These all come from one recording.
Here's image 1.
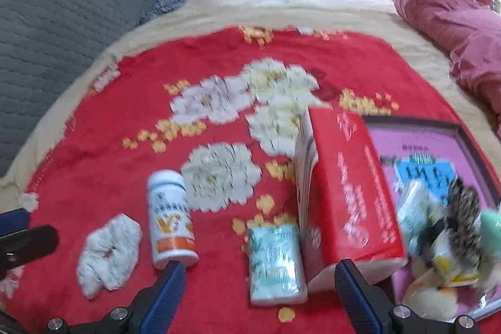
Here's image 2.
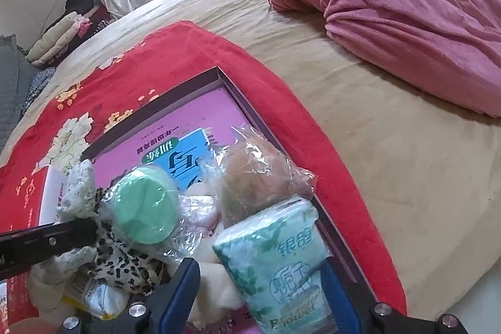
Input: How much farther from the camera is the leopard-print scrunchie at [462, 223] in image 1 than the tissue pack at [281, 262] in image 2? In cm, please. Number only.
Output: 5
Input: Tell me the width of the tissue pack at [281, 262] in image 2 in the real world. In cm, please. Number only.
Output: 5
